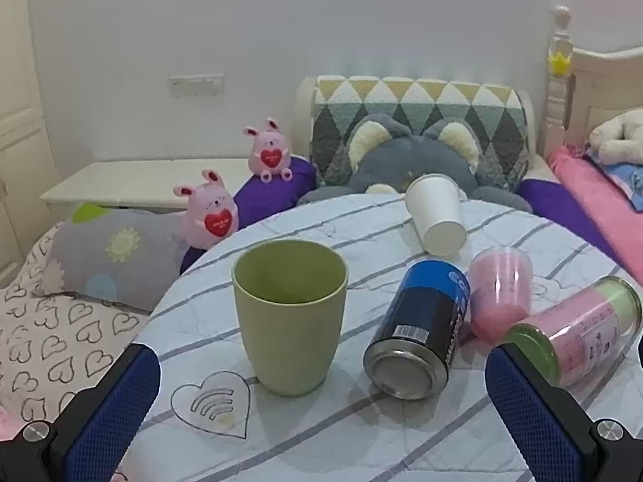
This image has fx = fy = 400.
**how far apart the blue can at [418, 332] and the green cup at [289, 314]
A. 92 millimeters
B. 174 millimeters**
A

**The green cup at [289, 314], length end to end?
A. 83 millimeters
B. 120 millimeters
C. 57 millimeters**
B

**Edge to edge, how wide is the green cup at [289, 314]?
A. 37 millimeters
B. 10 millimeters
C. 69 millimeters
D. 20 millimeters**
C

**Which is further off, the white paper cup at [436, 215] or the green cup at [289, 314]?
A. the white paper cup
B. the green cup**
A

**Say which is nearer to the lens: the grey cat plush at [412, 158] or the blue can at [418, 332].
A. the grey cat plush
B. the blue can**
B

**Of the pink jar at [577, 332] and the pink plastic cup at [502, 292], which sits deeper in the scene?
A. the pink jar
B. the pink plastic cup**
B

